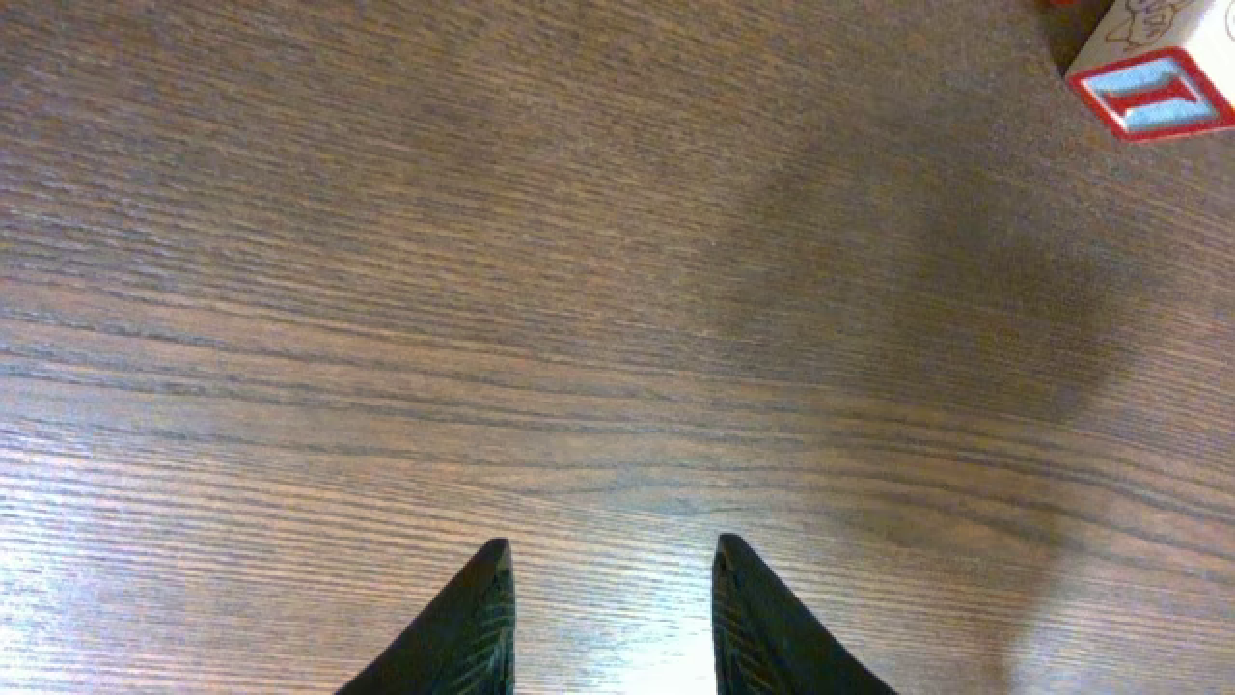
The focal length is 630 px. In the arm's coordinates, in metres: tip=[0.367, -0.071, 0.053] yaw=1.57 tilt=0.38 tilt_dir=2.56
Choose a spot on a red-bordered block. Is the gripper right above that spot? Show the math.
Red-bordered block: pixel (1151, 93)
Spot straight below the gripper: (560, 450)
Error right in the picture ≈ 0.149 m
Error up in the picture ≈ 0.090 m
Picture right, in the arm's axes = (cos(yaw), sin(yaw)) = (cos(1.57), sin(1.57)) = (0.001, 1.000)
Picture up, in the arm's axes = (-sin(yaw), cos(yaw)) = (-1.000, 0.001)
Move = error right × picture right + error up × picture up = 0.149 × (0.001, 1.000) + 0.090 × (-1.000, 0.001) = (-0.090, 0.149) m
Goal = tip + move = (0.367, -0.071) + (-0.090, 0.149) = (0.277, 0.078) m
Distance to move = √((-0.090)² + 0.149²) = 0.174 m
Lined up (within 0.02 m)? 0.174 ≥ 0.02, so no
